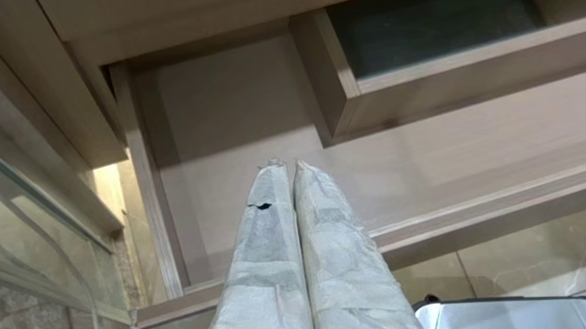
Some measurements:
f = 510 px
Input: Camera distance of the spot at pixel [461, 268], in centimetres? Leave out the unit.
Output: 94.8
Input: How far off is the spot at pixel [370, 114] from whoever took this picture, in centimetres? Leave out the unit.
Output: 70.5
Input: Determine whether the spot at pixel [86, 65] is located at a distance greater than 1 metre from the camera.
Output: No.
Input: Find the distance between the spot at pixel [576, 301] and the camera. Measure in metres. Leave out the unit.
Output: 0.700
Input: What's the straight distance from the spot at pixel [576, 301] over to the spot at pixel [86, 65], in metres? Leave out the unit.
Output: 0.692
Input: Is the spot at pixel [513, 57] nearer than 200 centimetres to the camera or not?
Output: Yes.
